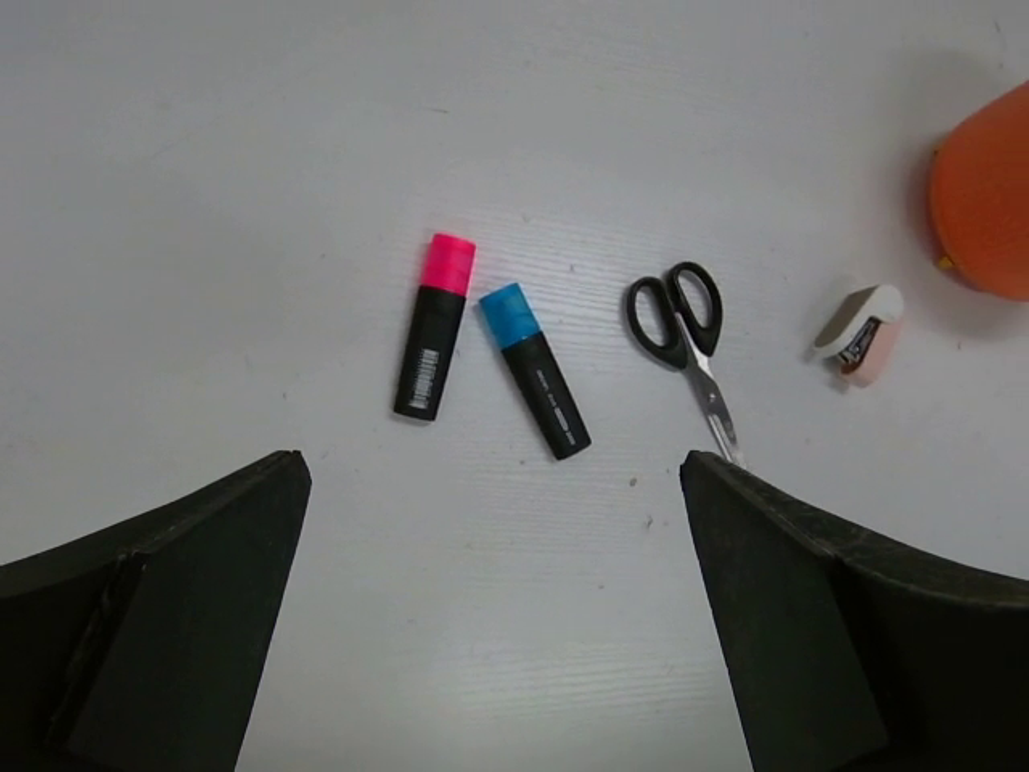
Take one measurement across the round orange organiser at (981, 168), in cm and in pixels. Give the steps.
Actual size ~ 11.6 cm
Opposite edges: (979, 113), (979, 287)
Size in pixels = 287 - 113 = 174 px
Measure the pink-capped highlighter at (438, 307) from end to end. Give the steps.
Actual size ~ 10.3 cm
Opposite edges: (413, 417), (455, 237)
Size in pixels = sqrt((455 - 413)**2 + (417 - 237)**2) = 185 px
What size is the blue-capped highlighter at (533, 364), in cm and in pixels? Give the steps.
Actual size ~ 10.2 cm
Opposite edges: (498, 291), (575, 452)
Size in pixels = sqrt((575 - 498)**2 + (452 - 291)**2) = 178 px
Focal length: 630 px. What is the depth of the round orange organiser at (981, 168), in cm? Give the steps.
Depth = focal length * actual size / size in pixels = 630 * 11.6 / 174 = 42.0 cm
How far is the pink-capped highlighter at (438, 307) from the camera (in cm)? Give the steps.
Depth = focal length * actual size / size in pixels = 630 * 10.3 / 185 = 35.1 cm
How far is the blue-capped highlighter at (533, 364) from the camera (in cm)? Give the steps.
Depth = focal length * actual size / size in pixels = 630 * 10.2 / 178 = 36.1 cm
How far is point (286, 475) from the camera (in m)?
0.14
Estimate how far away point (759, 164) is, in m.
0.43
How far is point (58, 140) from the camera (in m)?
0.32
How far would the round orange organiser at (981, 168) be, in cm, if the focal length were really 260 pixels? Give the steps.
Depth = focal length * actual size / size in pixels = 260 * 11.6 / 174 = 17.3 cm
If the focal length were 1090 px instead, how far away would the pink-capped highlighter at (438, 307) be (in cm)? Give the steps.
Depth = focal length * actual size / size in pixels = 1090 * 10.3 / 185 = 60.7 cm
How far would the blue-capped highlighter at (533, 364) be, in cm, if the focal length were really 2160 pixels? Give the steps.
Depth = focal length * actual size / size in pixels = 2160 * 10.2 / 178 = 123.8 cm
